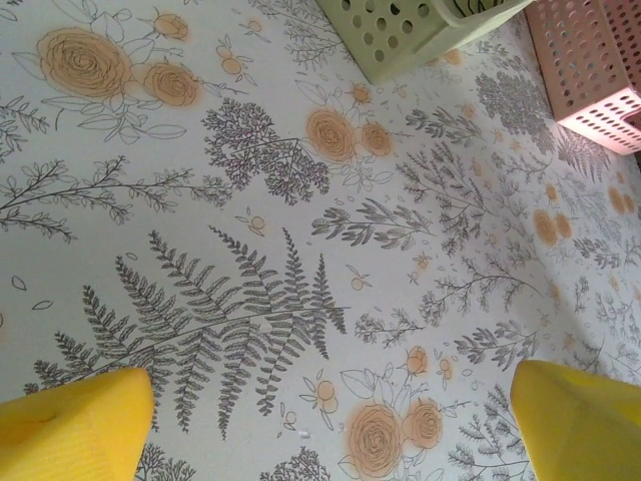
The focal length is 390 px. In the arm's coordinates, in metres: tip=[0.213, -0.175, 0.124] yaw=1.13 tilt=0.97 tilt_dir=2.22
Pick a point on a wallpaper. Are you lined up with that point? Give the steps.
Wallpaper: at (331, 258)
Going straight down, the gripper lands at: (199, 390)
Offset right in the picture ~ 0.072 m
Offset up in the picture ~ 0.076 m
Picture right, in the arm's axes = (cos(yaw), sin(yaw)) = (cos(1.13), sin(1.13)) = (0.427, 0.904)
Picture up, in the arm's axes = (-sin(yaw), cos(yaw)) = (-0.904, 0.427)
Move = offset right * picture right + offset up * picture up = 0.072 * (0.427, 0.904) + 0.076 * (-0.904, 0.427) = (-0.038, 0.098) m
Goal = tip + move = (0.213, -0.175) + (-0.038, 0.098) = (0.175, -0.077) m
Length of the move = sqrt((-0.038)**2 + 0.098**2) = 0.105 m
Lined up (within 0.02 m)? 0.105 >= 0.02, so no
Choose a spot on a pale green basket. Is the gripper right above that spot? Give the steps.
Pale green basket: at (391, 35)
Going straight down, the gripper lands at: (199, 390)
Offset right in the picture ~ 0.095 m
Offset up in the picture ~ 0.232 m
Picture right, in the arm's axes = (cos(yaw), sin(yaw)) = (cos(1.13), sin(1.13)) = (0.427, 0.904)
Picture up, in the arm's axes = (-sin(yaw), cos(yaw)) = (-0.904, 0.427)
Move = offset right * picture right + offset up * picture up = 0.095 * (0.427, 0.904) + 0.232 * (-0.904, 0.427) = (-0.169, 0.185) m
Goal = tip + move = (0.213, -0.175) + (-0.169, 0.185) = (0.044, 0.010) m
Length of the move = sqrt((-0.169)**2 + 0.185**2) = 0.251 m
Lined up (within 0.02 m)? 0.251 >= 0.02, so no
